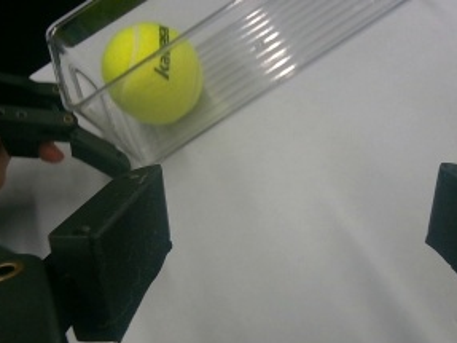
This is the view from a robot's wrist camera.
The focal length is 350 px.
Check whether the width of the tennis ball at <156, 93> is under 49 millimetres. Write 1 for yes and 0 for no.
0

Tell me how far into the scene the tennis ball at <156, 93> sits, measured from the camera. Measure in millimeters.
223 millimetres.

